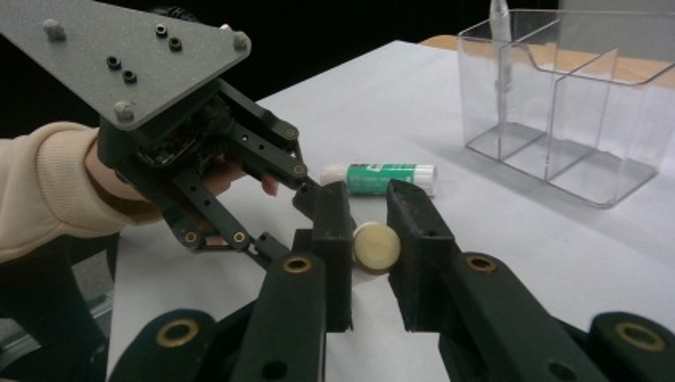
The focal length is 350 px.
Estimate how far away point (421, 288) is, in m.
0.077
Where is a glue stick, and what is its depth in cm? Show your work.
Location: (366, 179)
Endpoints: (320, 177), (435, 180)
Apparent size = √((435 - 320)² + (180 - 177)²) = 115 px
True size ≈ 9.7 cm
Depth = focal length · true size / apparent size = 350 · 9.7 / 115 = 29.5 cm
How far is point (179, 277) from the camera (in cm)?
27.8
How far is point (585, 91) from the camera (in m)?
0.195
